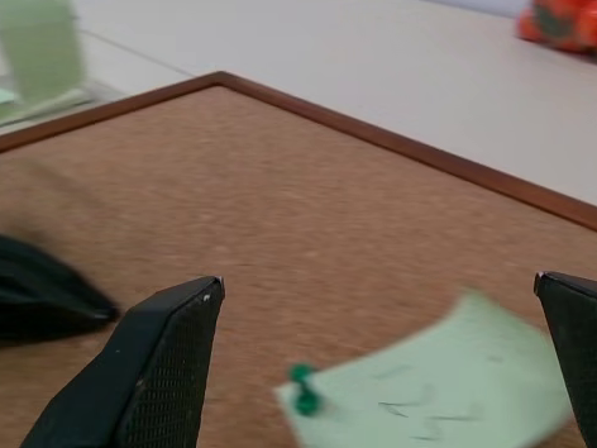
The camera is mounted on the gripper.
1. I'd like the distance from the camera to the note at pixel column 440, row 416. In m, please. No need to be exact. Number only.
0.13
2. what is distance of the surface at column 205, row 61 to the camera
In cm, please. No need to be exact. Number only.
44
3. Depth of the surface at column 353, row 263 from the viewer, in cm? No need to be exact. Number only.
19
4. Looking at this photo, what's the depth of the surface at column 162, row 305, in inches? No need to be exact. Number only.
3
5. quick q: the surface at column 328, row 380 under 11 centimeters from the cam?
no
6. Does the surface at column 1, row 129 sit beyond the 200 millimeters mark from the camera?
yes
